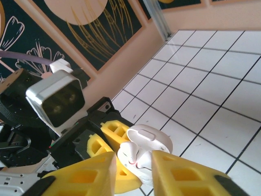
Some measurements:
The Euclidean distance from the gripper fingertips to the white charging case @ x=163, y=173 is 31 millimeters.
